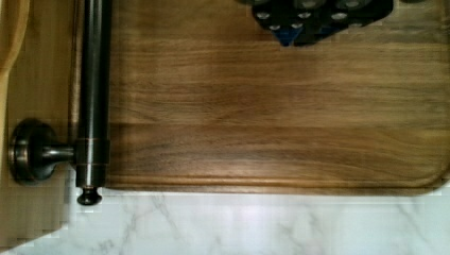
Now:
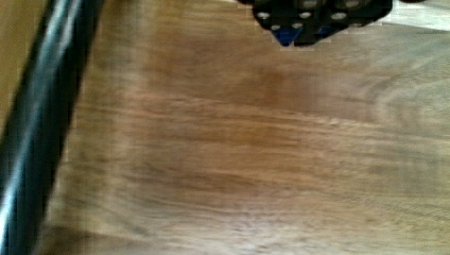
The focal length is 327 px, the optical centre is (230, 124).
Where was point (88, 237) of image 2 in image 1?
[125, 126]
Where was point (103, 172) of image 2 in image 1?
[125, 90]
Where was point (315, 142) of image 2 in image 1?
[246, 58]
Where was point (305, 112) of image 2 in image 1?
[239, 40]
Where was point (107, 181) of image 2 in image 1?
[129, 95]
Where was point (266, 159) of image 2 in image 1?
[218, 71]
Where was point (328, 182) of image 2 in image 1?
[254, 80]
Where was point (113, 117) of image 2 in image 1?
[124, 57]
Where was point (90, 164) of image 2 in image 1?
[117, 87]
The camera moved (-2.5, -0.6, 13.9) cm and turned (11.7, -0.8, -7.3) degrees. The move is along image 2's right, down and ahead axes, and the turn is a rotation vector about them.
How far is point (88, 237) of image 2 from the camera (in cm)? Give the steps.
Same point in image 1: (125, 126)
Lens distortion: small
Without the rotation = (125, 126) rotated by (-11.7, 0.8, 7.3) degrees = (124, 180)
Shift in y = 180 − 237 = -57 px
Pixels from centre = 180 − 124 = 56 px
Depth = (focal length × move down − pixels from centre × move ahead) / shift = (327 × (-0.6) − 56 × 13.9) / (-57) = (-196.2 − 778.4) / (-57) = -974.6 / (-57) = 17.1 cm
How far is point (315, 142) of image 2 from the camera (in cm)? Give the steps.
Same point in image 1: (246, 58)
Lens distortion: small
Without the rotation = (246, 58) rotated by (-11.7, 0.8, 7.3) degrees = (254, 128)
Shift in x = 254 − 315 = -61 px
Pixels from centre = 254 − 230 = 24 px
Depth = (focal length × move right − pixels from centre × move ahead) / shift = (327 × (-2.5) − 24 × 13.9) / (-61) = (-817.5 − 333.6) / (-61) = -1151.1 / (-61) = 18.9 cm
